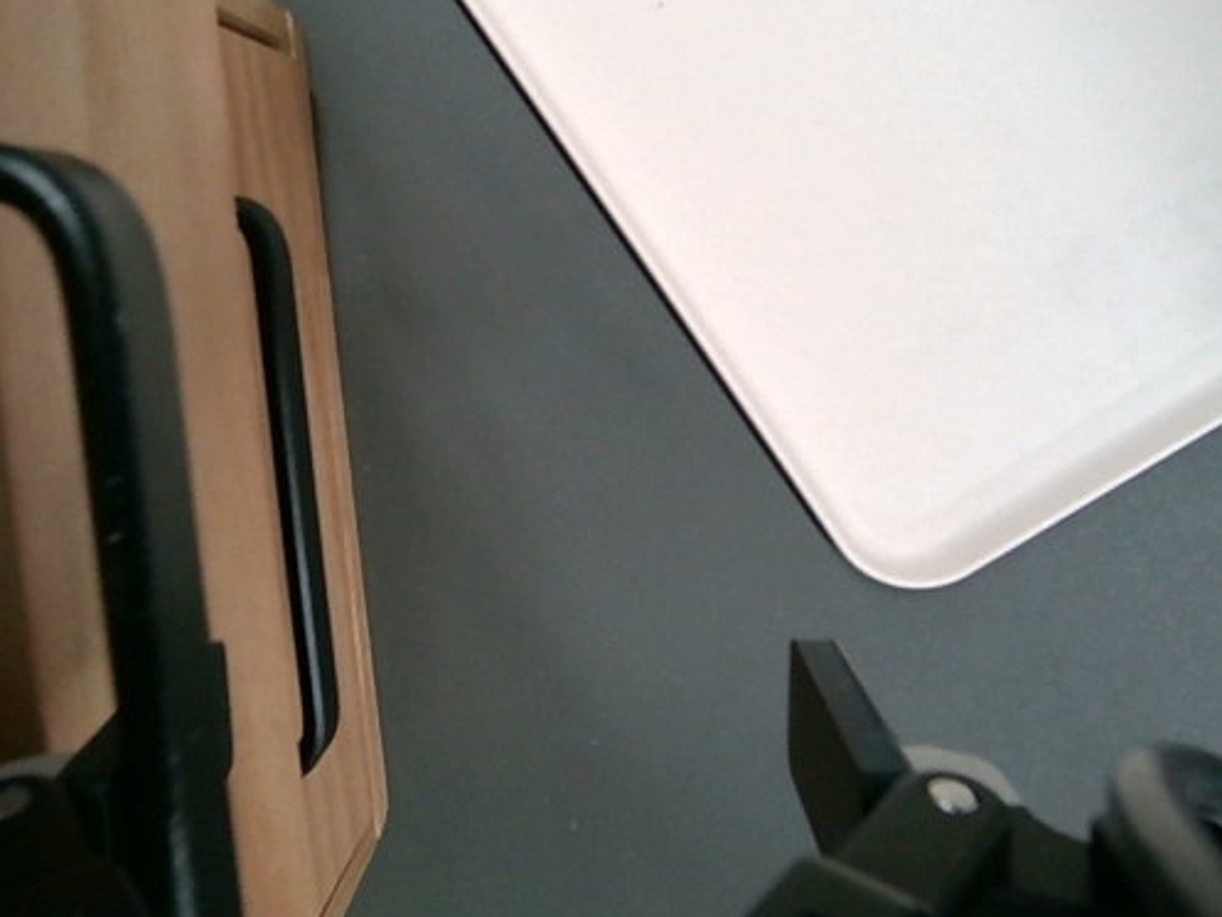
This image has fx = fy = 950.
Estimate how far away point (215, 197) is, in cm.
23.1
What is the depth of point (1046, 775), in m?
0.38
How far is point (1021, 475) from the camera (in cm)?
36.4
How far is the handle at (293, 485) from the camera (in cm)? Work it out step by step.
Actual size ~ 15.3 cm
Edge pixels: (261, 205), (324, 752)
Apparent size = sqrt((324 - 261)**2 + (752 - 205)**2) = 551 px
Distance from the camera = focal length * actual size / apparent size = 950 * 15.3 / 551 = 26.4 cm
